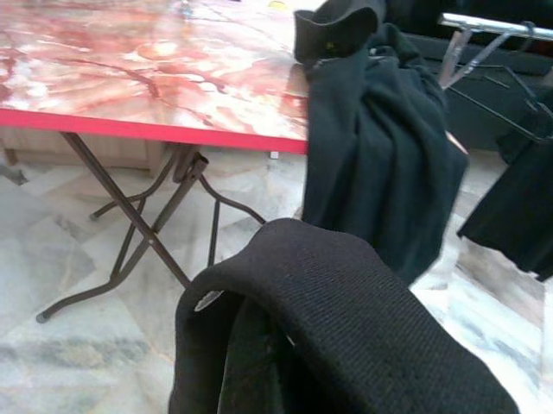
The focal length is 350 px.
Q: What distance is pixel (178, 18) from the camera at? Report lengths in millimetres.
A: 764 millimetres.
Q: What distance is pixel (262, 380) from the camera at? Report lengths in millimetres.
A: 67 millimetres.
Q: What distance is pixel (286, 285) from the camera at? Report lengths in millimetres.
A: 63 millimetres.
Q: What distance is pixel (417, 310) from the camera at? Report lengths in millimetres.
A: 68 millimetres.
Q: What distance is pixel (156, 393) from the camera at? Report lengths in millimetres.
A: 854 millimetres.
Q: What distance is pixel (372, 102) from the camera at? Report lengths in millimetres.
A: 419 millimetres.
